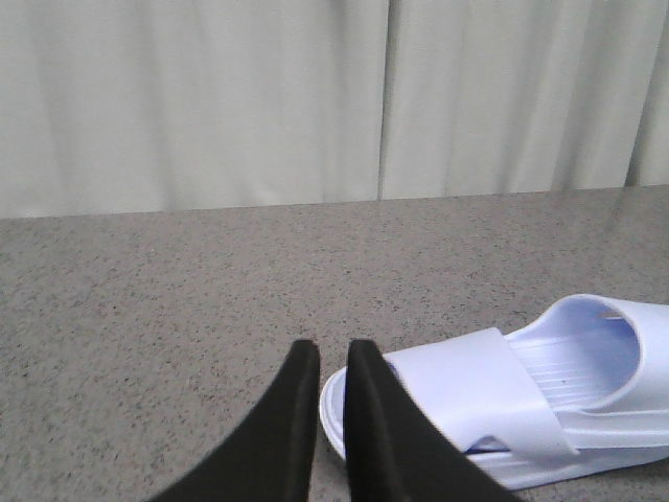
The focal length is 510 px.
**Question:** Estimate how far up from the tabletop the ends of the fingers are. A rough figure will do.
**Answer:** around 19 cm

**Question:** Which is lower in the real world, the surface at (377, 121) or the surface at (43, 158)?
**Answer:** the surface at (43, 158)

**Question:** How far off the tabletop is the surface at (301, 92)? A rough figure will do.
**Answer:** around 13 cm

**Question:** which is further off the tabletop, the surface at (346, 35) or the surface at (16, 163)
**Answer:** the surface at (346, 35)

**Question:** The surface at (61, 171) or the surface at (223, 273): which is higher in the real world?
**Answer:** the surface at (61, 171)

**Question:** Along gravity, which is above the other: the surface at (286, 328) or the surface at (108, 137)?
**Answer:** the surface at (108, 137)

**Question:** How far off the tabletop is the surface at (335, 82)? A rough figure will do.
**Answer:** around 14 cm

